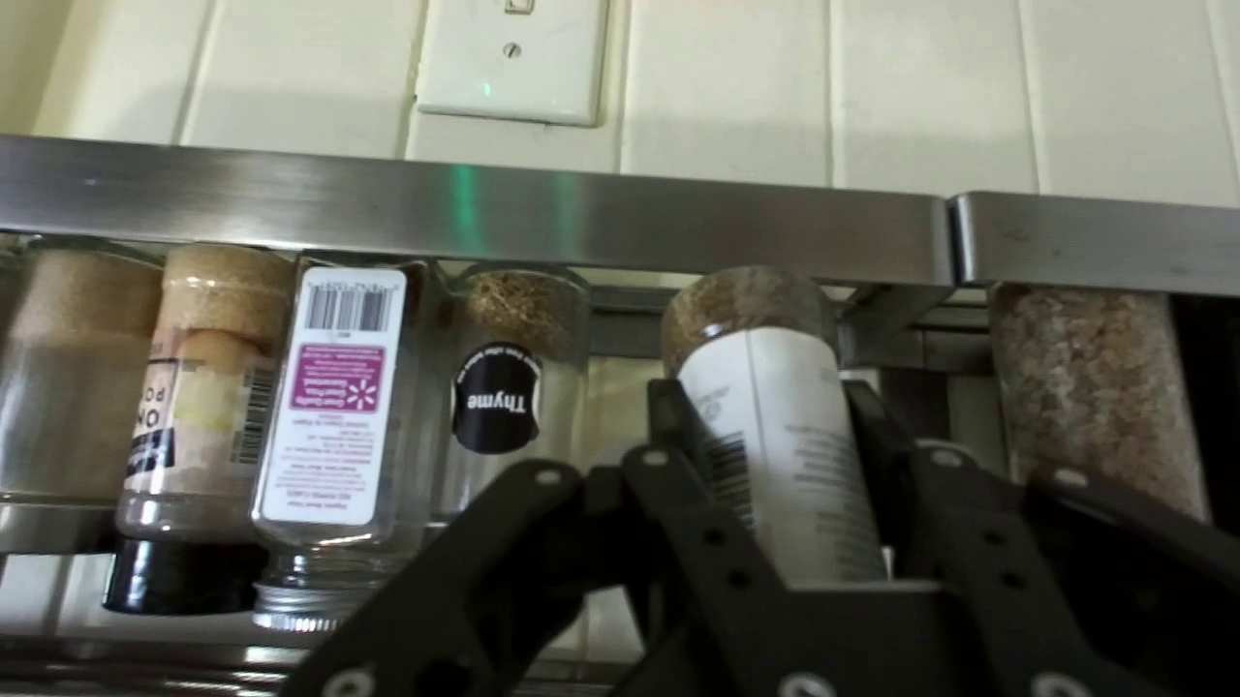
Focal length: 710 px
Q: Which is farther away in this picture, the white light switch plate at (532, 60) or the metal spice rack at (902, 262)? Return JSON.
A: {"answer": "white light switch plate"}
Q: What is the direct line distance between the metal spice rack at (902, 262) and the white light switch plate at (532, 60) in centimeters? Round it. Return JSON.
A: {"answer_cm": 18}
